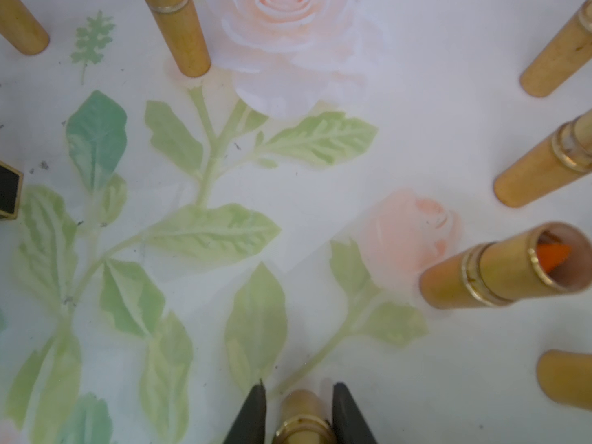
(1) Not the pixel distance, the real one: how far is the spot at (252, 78) from the spot at (14, 385)? Round it. Tell me briefly.
Solution: It comes to 17 cm.
(2) Depth-wise, which is further back, the spot at (361, 128) or the spot at (476, 393)? Tell me briefly.
Solution: The spot at (361, 128) is more distant.
(3) Checking: how far is the spot at (427, 388) from the spot at (476, 393)? Round it. Tell me briefly.
Solution: Straight line: 2 cm.
